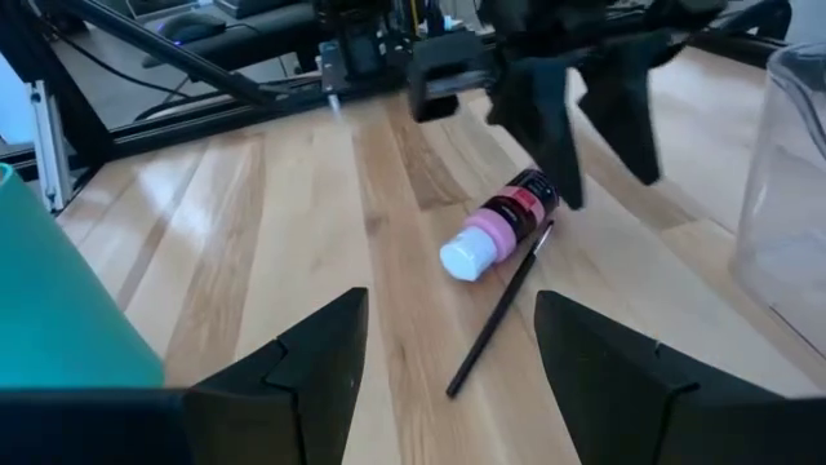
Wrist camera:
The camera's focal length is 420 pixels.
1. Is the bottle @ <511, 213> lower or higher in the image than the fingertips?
higher
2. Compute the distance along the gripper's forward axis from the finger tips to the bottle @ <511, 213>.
14.4 cm
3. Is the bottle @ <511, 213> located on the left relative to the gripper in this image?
no
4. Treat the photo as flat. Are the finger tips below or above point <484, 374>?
above
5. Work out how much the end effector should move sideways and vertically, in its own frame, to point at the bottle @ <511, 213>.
4.8 cm to the right; 2.0 cm down
